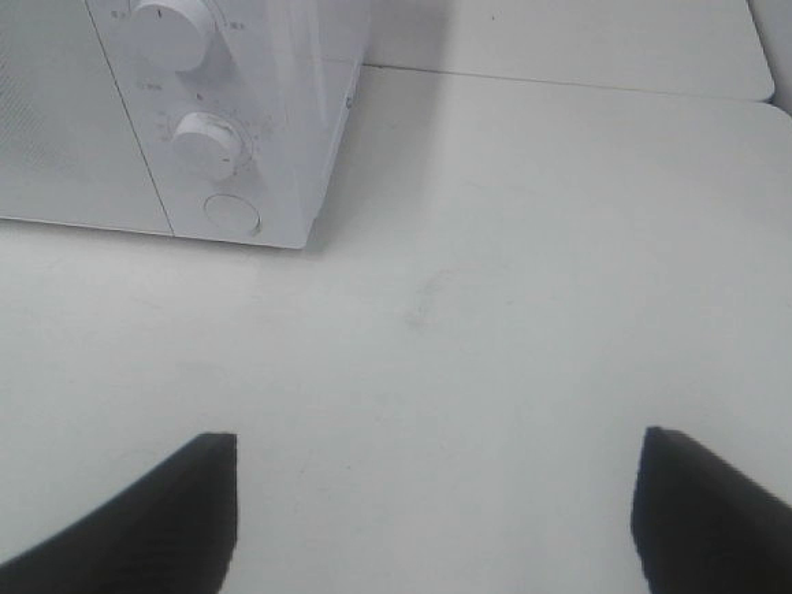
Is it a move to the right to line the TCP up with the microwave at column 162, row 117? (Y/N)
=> N
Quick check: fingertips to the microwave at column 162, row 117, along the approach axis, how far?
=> ~31 centimetres
